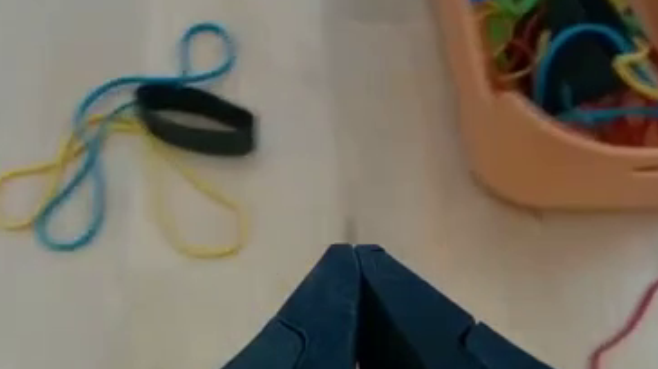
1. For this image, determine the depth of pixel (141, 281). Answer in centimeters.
24.1
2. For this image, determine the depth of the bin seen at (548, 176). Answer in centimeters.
23.9
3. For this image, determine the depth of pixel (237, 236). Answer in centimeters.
25.4
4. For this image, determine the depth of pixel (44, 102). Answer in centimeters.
27.0
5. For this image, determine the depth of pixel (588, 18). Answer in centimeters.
27.0
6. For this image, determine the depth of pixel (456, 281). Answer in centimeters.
26.0
